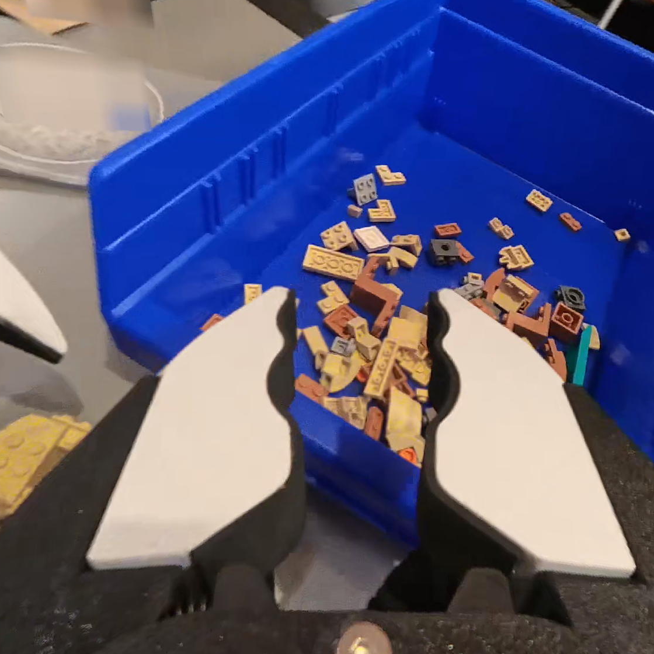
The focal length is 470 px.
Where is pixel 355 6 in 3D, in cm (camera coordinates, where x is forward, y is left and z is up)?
(45.3, -3.0, 31.0)

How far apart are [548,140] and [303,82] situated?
199 millimetres

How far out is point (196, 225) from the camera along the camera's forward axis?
18.8 centimetres

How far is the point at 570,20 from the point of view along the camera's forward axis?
0.27m

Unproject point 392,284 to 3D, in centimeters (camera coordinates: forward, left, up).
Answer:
(26.6, -3.8, 2.5)

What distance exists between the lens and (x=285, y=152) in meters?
0.22

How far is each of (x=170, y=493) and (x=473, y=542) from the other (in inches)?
1.78

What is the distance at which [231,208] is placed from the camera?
20.4 cm

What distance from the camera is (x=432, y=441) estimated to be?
79mm

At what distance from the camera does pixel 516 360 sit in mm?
97

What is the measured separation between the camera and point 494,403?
3.40 inches

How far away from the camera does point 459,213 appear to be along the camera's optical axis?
309mm

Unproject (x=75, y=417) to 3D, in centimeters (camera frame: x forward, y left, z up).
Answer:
(20.4, 10.3, -3.7)

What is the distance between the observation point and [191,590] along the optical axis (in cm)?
6.5
